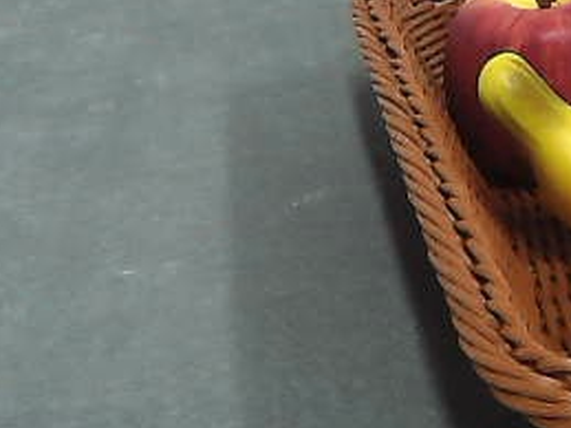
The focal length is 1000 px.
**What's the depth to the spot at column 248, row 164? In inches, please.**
Somewhere near 17 inches.

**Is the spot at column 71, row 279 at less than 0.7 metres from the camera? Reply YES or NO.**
YES

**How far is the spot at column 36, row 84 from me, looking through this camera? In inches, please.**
Its depth is about 21 inches.

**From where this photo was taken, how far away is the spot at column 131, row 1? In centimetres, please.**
Approximately 65 centimetres.

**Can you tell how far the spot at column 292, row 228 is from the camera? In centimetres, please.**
The depth is 39 centimetres.

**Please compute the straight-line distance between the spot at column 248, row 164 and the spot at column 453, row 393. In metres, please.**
Just about 0.17 metres.

